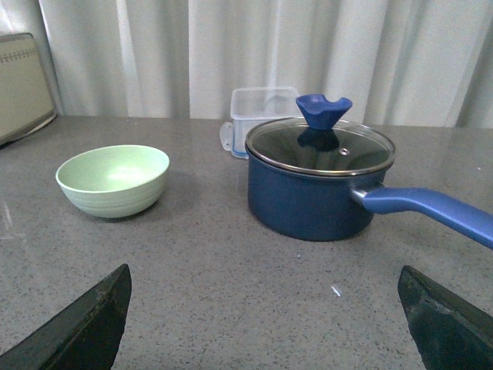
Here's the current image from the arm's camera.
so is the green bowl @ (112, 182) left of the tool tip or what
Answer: Yes
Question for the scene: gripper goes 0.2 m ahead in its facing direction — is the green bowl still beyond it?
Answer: Yes
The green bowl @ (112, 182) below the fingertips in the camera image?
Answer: No
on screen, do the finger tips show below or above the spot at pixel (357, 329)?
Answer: Above
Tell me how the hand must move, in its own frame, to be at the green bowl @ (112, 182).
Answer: 0.178 m left / 0.138 m down / 0.334 m forward
